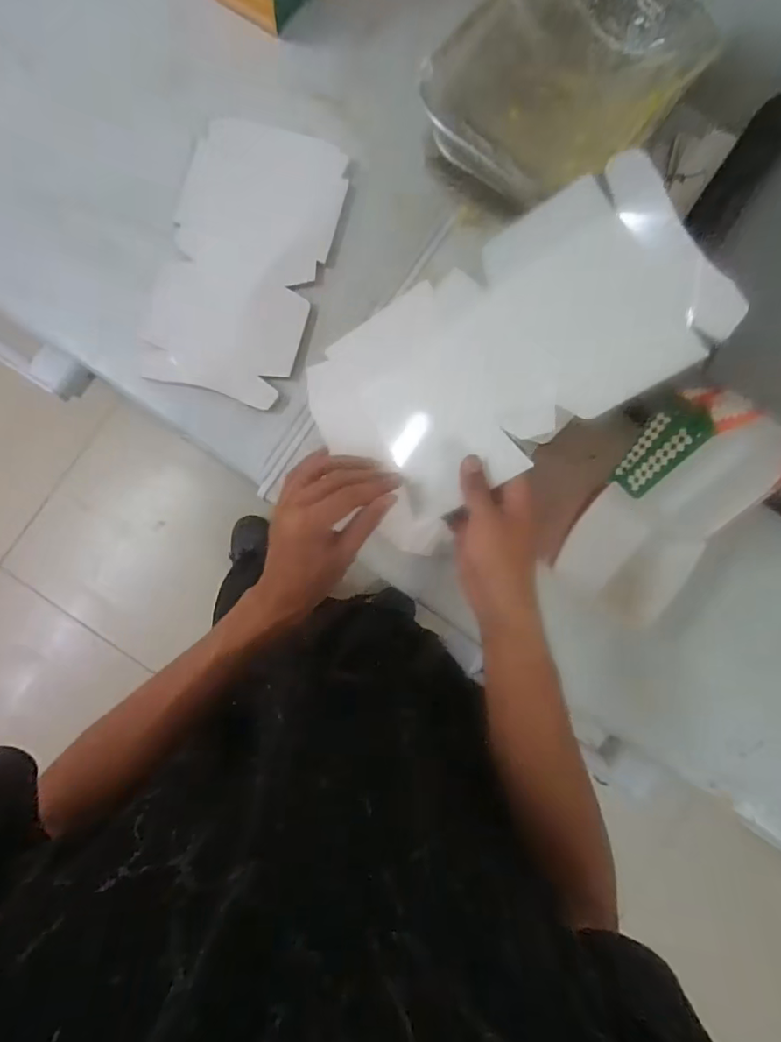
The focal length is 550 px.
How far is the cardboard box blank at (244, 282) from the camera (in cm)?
63.5
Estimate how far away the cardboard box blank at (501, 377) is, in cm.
45.0
